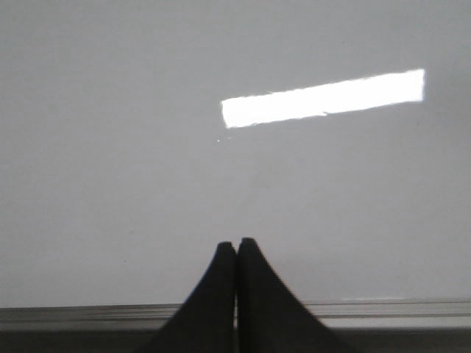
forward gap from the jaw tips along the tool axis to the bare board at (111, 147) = 0.21 m.
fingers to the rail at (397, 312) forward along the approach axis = 0.10 m.
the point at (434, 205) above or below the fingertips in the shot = Above.
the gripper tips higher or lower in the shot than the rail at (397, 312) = Higher.
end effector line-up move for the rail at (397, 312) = Right by 0.11 m, down by 0.11 m.
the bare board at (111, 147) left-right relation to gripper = Left.
